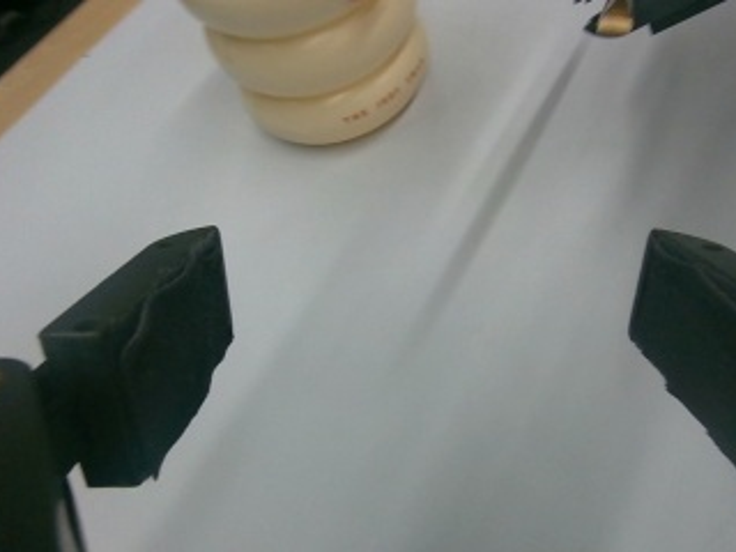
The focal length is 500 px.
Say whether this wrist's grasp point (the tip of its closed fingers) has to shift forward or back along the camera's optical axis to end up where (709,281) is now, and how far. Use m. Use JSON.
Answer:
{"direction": "back", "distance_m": 0.036}

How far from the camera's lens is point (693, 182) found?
20.5 cm

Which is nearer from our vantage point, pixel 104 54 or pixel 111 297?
pixel 111 297

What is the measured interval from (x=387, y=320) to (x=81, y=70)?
0.991 feet

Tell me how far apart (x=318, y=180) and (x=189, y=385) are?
0.185 metres

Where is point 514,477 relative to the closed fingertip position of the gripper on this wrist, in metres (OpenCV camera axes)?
(0.034, 0.068, 0.060)

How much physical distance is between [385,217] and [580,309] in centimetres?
9.7

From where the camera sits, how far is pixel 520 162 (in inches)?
9.14

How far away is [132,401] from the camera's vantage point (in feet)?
0.232

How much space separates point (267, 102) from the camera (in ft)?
0.808

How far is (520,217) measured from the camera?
0.218m

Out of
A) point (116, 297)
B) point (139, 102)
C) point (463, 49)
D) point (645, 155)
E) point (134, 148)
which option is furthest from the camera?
point (139, 102)

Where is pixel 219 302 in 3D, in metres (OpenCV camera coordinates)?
(-0.027, 0.005, 0.094)

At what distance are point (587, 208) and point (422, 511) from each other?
0.465ft

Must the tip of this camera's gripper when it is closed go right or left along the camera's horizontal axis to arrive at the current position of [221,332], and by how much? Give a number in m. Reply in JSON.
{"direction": "left", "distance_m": 0.044}

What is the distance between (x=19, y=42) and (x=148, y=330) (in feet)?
7.224

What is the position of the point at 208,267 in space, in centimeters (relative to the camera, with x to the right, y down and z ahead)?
(-2.9, -0.1, 9.1)

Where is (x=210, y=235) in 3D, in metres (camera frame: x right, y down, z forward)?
(-0.029, -0.007, 0.094)

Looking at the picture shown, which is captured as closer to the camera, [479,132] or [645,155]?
[645,155]

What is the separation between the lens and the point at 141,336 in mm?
73

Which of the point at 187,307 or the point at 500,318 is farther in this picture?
the point at 500,318

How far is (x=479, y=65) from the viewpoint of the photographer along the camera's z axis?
10.54 inches

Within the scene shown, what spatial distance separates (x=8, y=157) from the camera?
1.091ft

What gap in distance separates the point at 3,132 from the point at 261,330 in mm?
293

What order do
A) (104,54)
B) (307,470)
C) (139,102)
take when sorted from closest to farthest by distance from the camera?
(307,470), (139,102), (104,54)

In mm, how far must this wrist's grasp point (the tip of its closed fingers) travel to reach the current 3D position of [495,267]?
106

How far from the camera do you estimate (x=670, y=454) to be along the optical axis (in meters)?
0.162
